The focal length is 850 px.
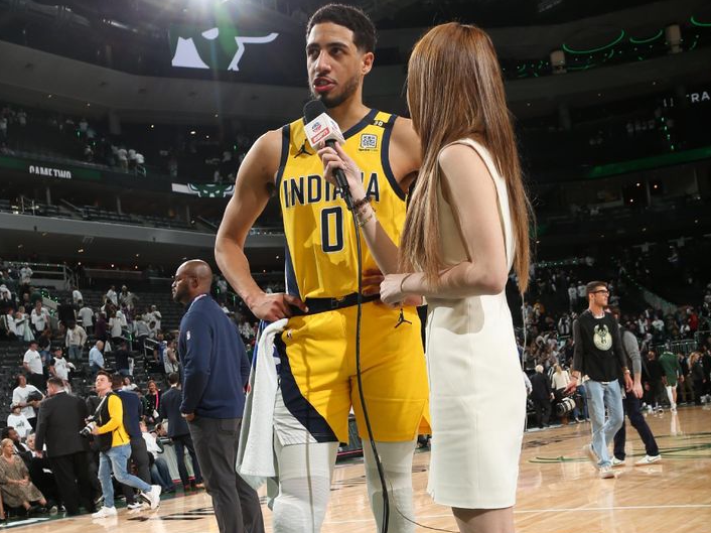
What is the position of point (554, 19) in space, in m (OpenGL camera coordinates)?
(9.07, 11.25, -38.74)

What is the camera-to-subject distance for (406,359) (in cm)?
275

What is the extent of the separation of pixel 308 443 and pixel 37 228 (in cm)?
2778

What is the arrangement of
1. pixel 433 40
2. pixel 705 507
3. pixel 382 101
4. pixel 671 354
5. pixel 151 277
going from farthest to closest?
1. pixel 382 101
2. pixel 151 277
3. pixel 671 354
4. pixel 705 507
5. pixel 433 40

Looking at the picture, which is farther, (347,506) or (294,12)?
(294,12)

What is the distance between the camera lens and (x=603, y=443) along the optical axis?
879 cm

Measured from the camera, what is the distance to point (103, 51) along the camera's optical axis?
3309 centimetres

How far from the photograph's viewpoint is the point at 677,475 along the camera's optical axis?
8.03m

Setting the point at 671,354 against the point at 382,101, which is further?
the point at 382,101

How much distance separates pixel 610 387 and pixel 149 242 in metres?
25.7

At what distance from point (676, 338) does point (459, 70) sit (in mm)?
25655

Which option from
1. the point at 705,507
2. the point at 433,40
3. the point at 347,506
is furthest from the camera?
the point at 347,506

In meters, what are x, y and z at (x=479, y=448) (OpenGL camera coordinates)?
(0.31, -0.45, -2.09)

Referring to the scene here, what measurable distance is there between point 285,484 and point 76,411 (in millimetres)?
8622

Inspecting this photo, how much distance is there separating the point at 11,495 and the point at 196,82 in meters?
26.5

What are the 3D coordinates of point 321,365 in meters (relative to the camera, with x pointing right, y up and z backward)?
(-0.11, -0.31, -2.68)

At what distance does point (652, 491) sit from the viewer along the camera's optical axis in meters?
7.20

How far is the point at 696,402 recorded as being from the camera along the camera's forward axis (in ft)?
70.3

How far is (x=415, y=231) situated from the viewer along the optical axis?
224 cm

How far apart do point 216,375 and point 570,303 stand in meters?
28.4

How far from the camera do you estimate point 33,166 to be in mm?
29533

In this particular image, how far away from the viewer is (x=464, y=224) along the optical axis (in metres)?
2.14

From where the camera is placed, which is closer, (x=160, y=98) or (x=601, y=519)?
(x=601, y=519)
